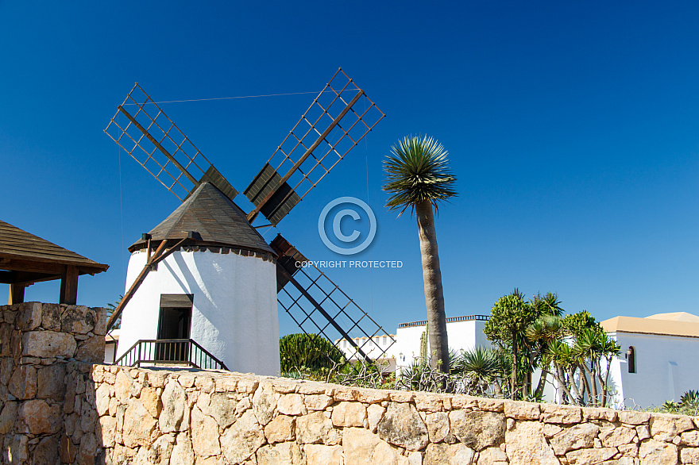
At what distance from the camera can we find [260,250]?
12922 mm

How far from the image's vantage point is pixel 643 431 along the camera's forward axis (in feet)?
10.4

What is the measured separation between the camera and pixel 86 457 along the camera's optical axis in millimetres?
6004

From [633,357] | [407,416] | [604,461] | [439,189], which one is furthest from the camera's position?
[633,357]

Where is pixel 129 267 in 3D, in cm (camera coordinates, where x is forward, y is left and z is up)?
(1312, 588, -94)

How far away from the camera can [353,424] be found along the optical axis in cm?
401

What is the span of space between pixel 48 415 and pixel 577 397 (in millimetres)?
14206

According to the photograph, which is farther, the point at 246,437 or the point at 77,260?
the point at 77,260

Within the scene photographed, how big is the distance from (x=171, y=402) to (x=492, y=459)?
342cm

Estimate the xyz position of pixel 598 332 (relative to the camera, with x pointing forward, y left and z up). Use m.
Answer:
(15.65, -7.91, -3.17)

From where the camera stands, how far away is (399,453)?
12.5 feet

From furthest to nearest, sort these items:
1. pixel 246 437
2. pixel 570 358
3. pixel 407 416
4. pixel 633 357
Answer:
pixel 633 357 → pixel 570 358 → pixel 246 437 → pixel 407 416

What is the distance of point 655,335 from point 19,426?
23.6 metres

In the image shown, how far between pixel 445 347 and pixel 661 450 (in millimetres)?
7314

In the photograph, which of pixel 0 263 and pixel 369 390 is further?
pixel 0 263

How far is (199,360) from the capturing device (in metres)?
11.4

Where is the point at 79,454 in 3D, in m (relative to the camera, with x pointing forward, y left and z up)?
(6.12, 3.36, -2.76)

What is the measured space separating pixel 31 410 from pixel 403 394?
5.08 m

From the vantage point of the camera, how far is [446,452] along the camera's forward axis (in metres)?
3.65

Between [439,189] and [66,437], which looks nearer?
[66,437]

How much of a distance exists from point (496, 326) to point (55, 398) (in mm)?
15604

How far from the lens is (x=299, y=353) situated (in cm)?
1733

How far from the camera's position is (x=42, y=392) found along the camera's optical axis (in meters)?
6.27
